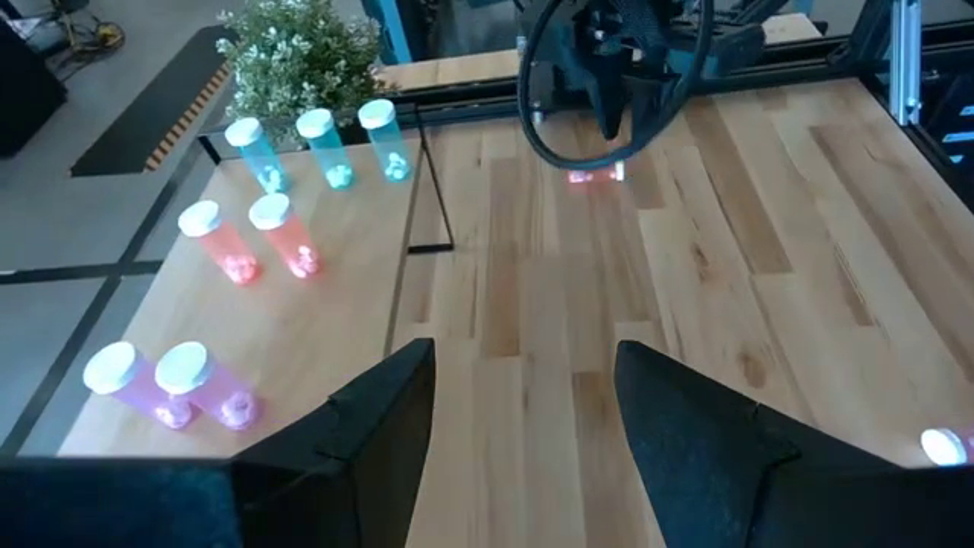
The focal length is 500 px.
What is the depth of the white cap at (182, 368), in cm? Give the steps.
Actual size ≈ 2.7 cm
Edges: (157, 383), (207, 355)
Size in pixels = √((207 − 157)² + (383 − 355)²) = 57 px
Distance from the camera = focal length × actual size / size in pixels = 500 × 2.7 / 57 = 23.7 cm
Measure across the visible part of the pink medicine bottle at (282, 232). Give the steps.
Actual size ≈ 6.4 cm
Edges: (262, 197), (307, 276)
Size in pixels = √((307 − 262)² + (276 − 197)²) = 91 px
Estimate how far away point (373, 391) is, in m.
0.077
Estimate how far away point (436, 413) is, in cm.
43.3
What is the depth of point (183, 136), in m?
2.377
